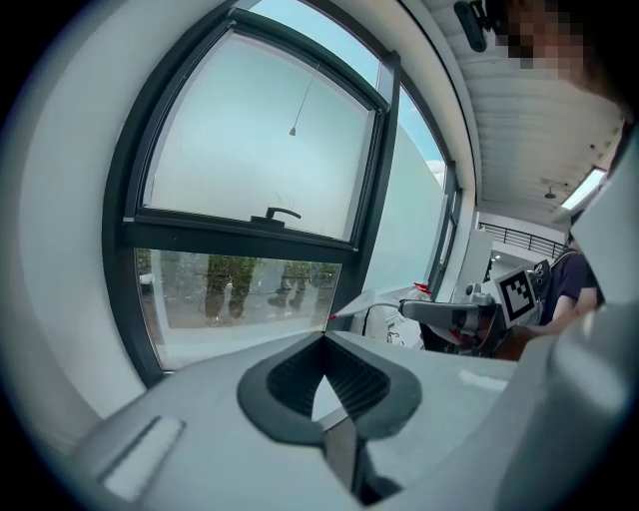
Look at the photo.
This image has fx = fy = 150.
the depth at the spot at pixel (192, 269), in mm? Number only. 413
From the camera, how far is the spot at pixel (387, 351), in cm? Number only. 7.3
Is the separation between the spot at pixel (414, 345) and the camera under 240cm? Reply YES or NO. YES
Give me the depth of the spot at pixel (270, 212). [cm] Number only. 48.1
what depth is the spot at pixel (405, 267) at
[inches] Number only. 51.9
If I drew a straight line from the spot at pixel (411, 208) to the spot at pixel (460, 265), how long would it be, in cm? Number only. 209.3
